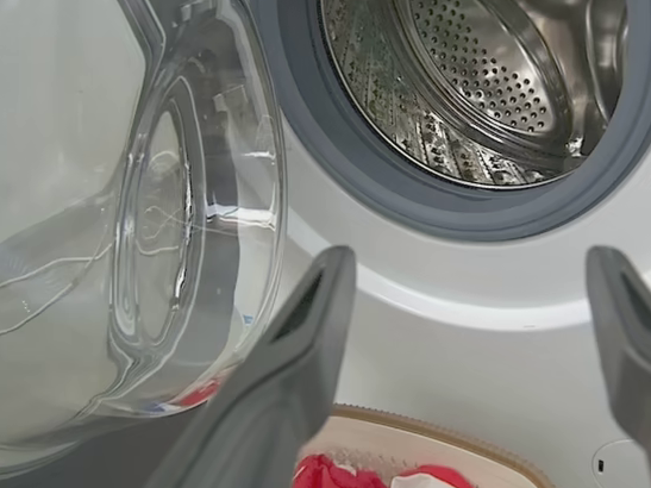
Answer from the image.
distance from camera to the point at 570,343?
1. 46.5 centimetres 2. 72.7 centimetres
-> 1
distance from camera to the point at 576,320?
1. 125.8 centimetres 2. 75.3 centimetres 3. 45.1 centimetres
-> 3
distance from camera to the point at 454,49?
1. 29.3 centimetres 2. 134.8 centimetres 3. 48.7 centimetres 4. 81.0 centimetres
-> 4
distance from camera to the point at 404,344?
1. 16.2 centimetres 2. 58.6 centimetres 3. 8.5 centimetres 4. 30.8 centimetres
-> 2
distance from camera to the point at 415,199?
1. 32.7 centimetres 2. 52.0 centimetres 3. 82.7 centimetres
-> 2
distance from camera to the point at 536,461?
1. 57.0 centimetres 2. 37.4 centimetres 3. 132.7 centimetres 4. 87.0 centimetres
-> 1
